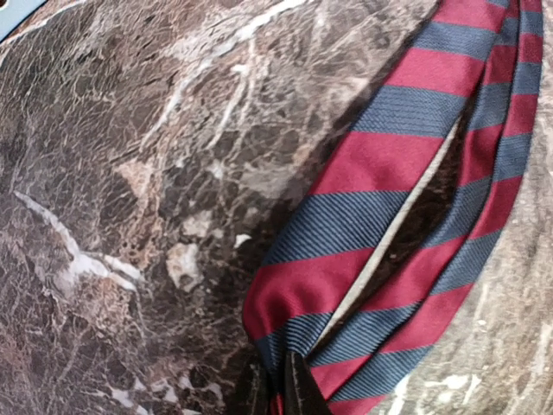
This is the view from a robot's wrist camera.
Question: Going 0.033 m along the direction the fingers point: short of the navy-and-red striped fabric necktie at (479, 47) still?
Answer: Yes.

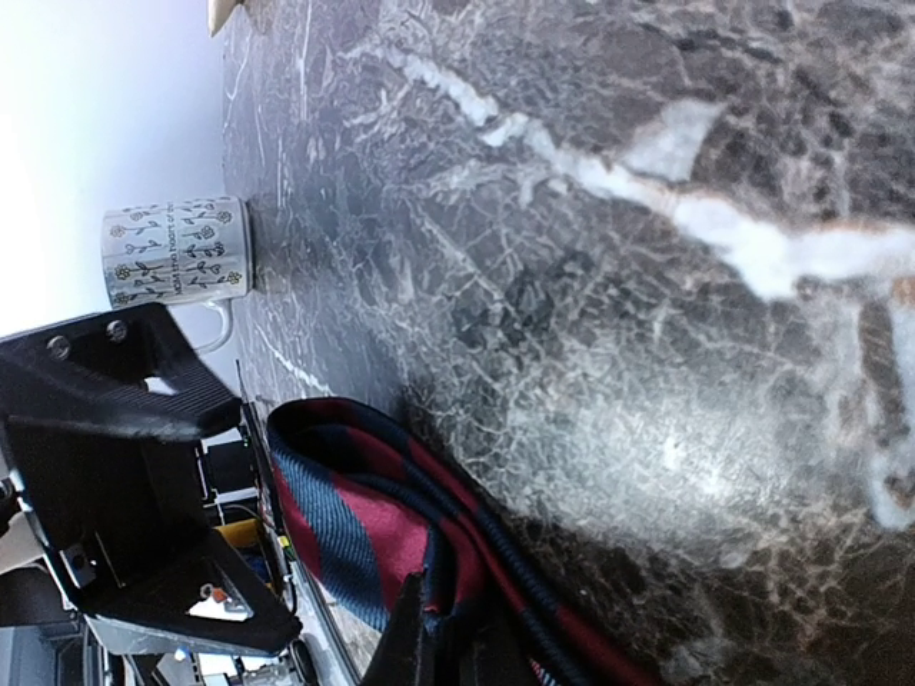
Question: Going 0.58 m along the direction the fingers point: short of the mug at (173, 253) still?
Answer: No.

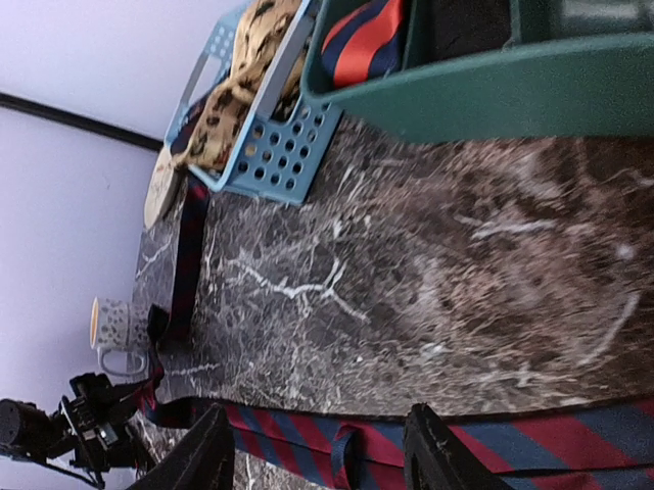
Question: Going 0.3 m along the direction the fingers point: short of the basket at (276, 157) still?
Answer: No.

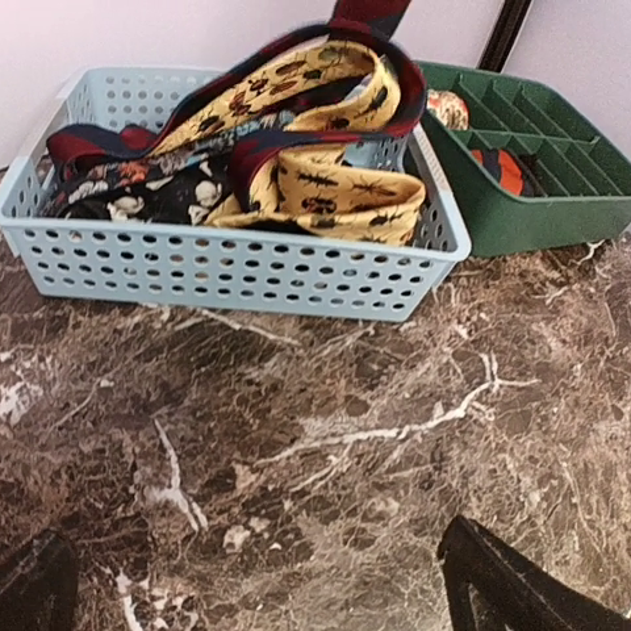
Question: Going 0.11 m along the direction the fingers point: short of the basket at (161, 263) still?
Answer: Yes.

